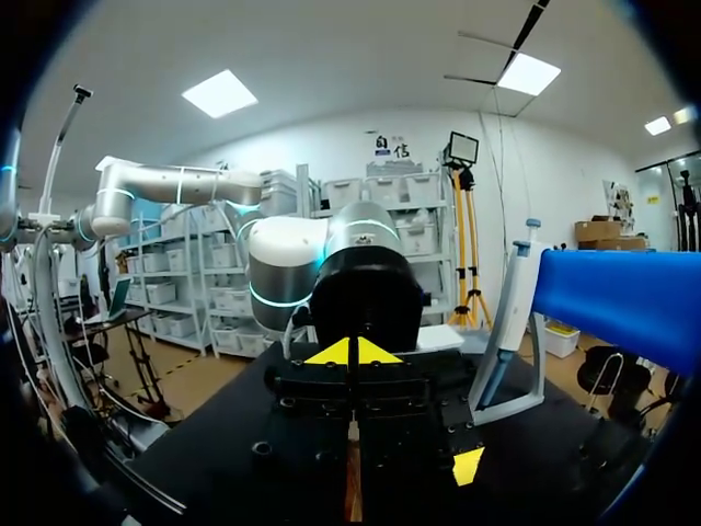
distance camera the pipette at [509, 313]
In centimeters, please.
Somewhere near 19.8 cm.

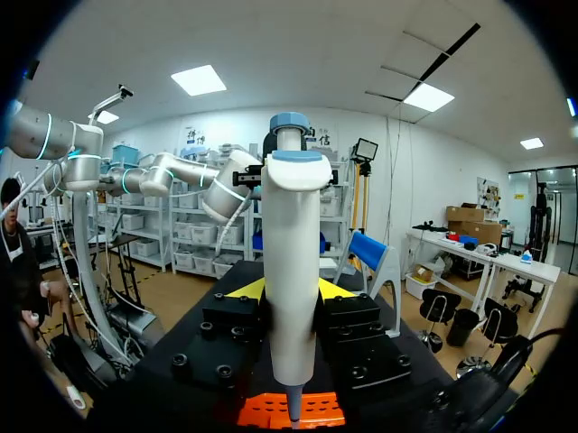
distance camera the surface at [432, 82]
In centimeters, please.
Somewhere near 142.4 cm.

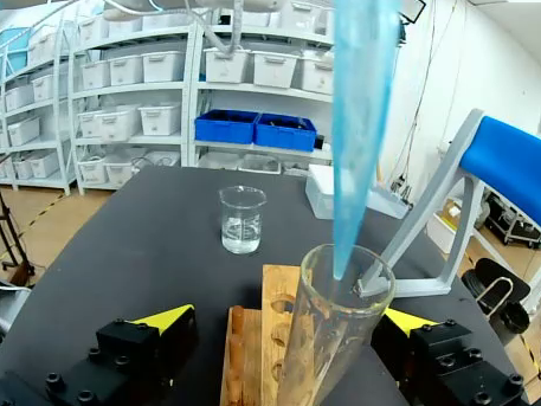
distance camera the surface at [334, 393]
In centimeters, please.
Somewhere near 18.3 cm.

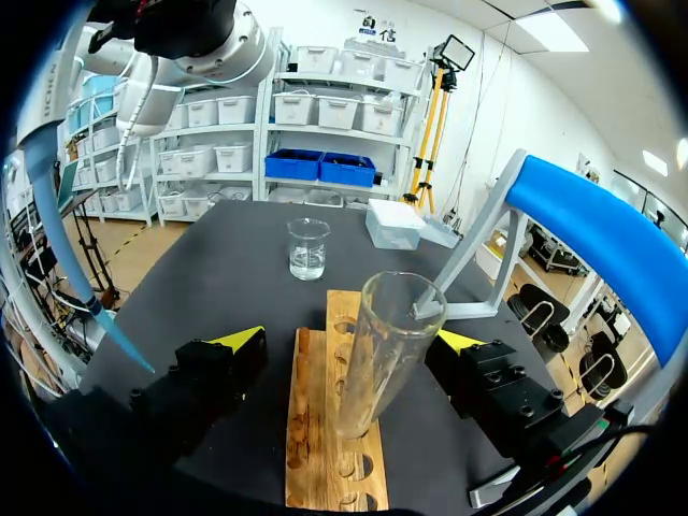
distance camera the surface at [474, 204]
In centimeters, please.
Somewhere near 243.6 cm.

